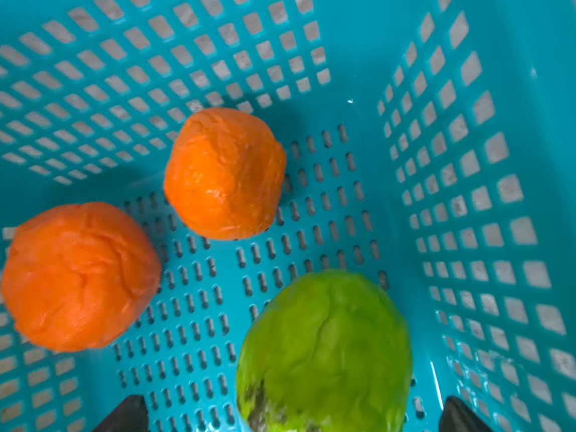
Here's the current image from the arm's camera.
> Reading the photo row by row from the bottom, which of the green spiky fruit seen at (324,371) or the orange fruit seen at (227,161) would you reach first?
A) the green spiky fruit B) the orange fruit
A) the green spiky fruit
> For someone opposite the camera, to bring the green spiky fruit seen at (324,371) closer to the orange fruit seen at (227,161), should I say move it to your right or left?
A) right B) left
A) right
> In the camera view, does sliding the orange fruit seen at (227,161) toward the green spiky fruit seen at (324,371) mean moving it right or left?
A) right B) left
A) right
